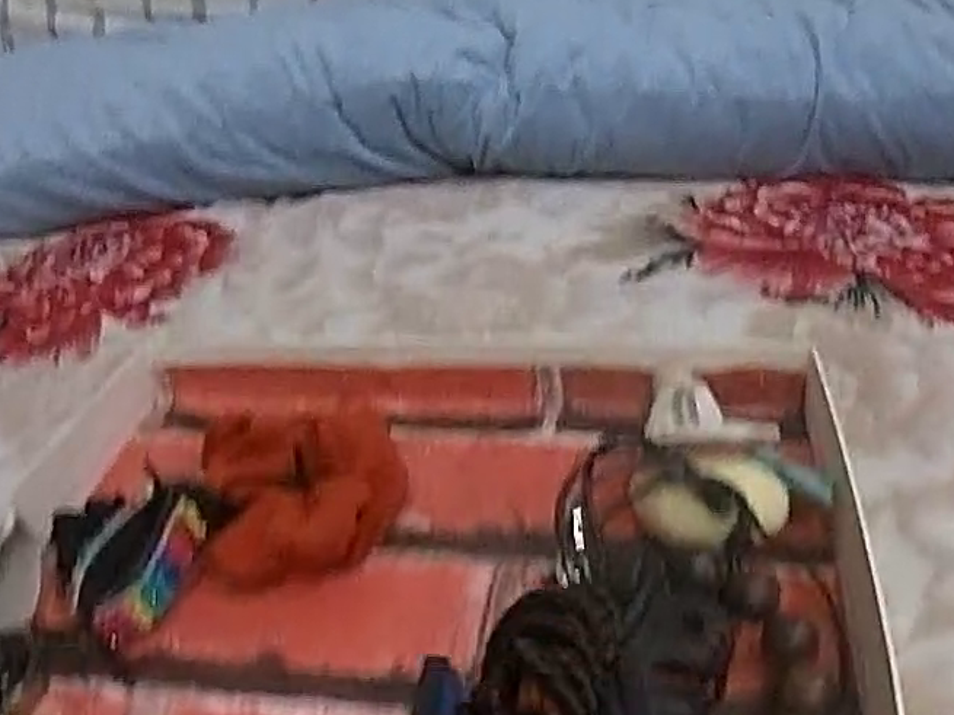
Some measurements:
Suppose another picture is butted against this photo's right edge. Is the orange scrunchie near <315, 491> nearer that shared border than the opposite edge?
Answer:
no
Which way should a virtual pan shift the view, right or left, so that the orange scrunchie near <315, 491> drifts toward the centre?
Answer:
left
